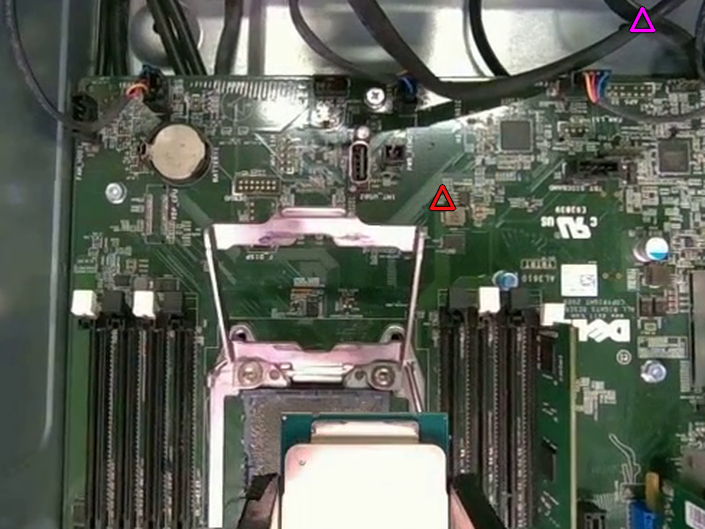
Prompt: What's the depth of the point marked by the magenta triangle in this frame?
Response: approx. 19.8 cm

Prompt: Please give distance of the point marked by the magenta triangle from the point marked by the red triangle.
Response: approx. 9.0 cm

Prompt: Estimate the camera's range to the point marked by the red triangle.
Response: approx. 21.1 cm

